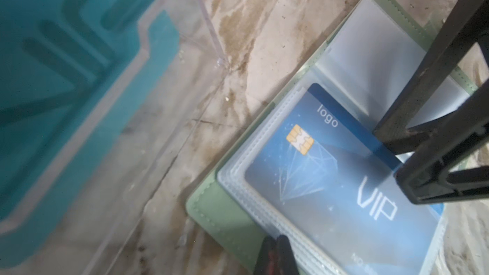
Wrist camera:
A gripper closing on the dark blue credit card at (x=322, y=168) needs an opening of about 2 inches.
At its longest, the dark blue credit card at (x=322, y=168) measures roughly 3 inches.
